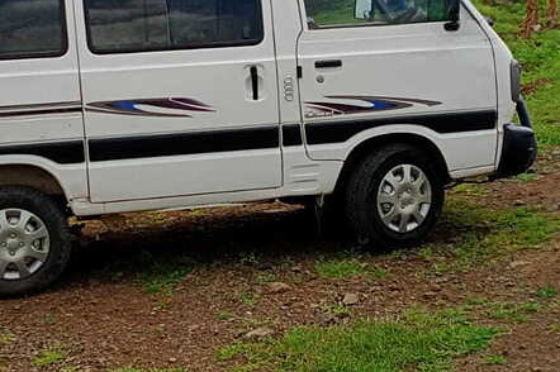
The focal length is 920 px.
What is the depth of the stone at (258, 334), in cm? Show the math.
Endpoints: (243, 337), (273, 329)
Actual span ≈ 16.7 cm
Span in pixels = √((273 - 243)² + (337 - 329)²) = 31 px
Distance = focal length × actual span / span in pixels = 920 × 16.7 / 31 = 495.6 cm
